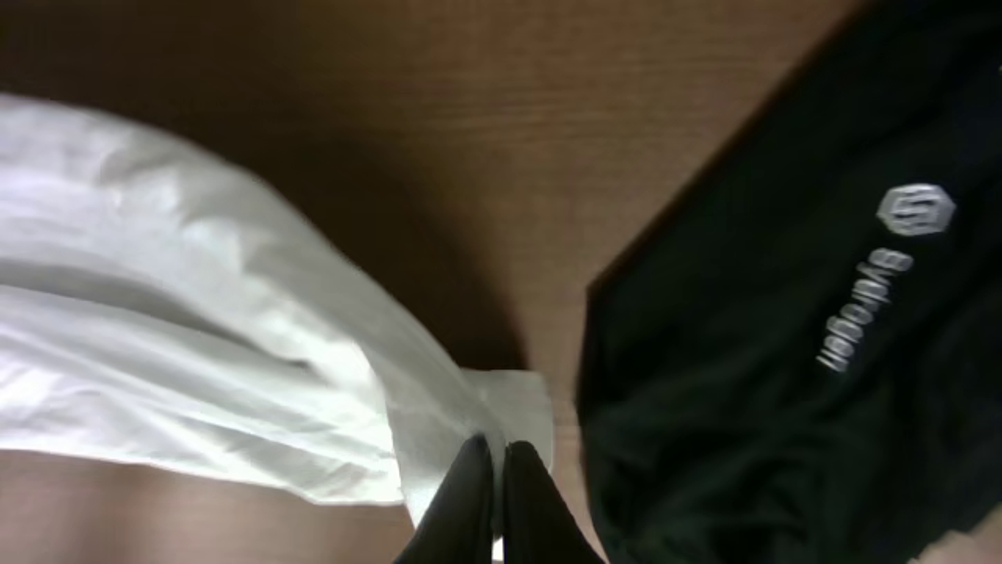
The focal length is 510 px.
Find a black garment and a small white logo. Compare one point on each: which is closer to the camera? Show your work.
Black garment: at (774, 455), depth ≈ 26.6 cm
Small white logo: at (916, 206), depth ≈ 22.7 cm
Depths: 22.7 < 26.6
Answer: small white logo
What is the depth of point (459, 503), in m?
0.067
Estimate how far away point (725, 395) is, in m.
0.264
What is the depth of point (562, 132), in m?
0.249
